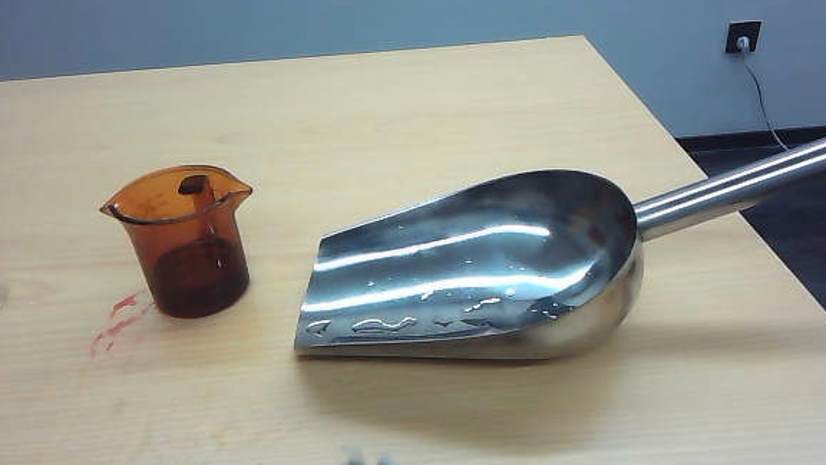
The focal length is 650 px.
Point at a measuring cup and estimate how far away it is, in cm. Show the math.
Position in the image: (198, 259)
Opposite edges: (159, 170), (236, 300)
Apparent size = sqrt((236 - 159)^2 + (300 - 170)^2) = 151 px
Actual size ≈ 8.0 cm
Distance from the camera = focal length * actual size / apparent size = 650 * 8.0 / 151 = 34.4 cm
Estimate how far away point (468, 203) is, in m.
0.346
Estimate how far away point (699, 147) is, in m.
2.113
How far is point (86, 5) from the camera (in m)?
1.653
